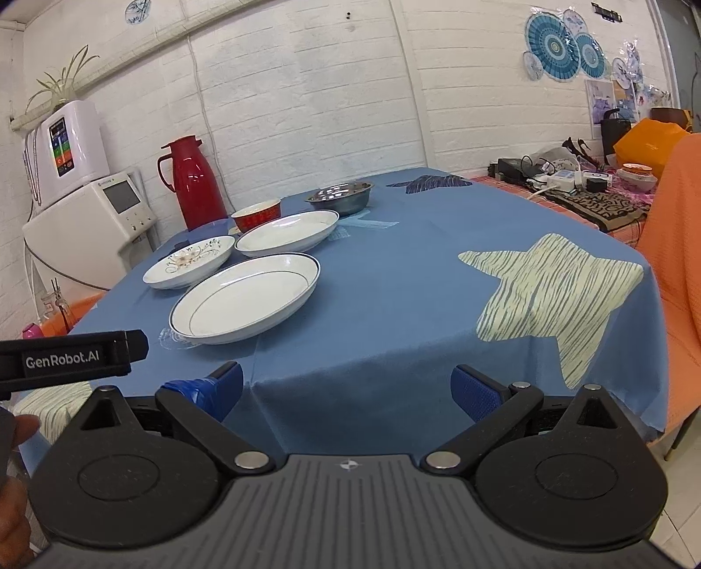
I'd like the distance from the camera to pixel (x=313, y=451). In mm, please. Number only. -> 262
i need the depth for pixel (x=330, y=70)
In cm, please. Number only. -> 88.6
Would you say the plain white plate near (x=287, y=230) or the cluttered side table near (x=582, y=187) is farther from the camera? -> cluttered side table
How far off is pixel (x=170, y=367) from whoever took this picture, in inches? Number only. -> 11.4
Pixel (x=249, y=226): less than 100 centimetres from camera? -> yes
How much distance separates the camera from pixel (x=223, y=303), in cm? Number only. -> 37.2
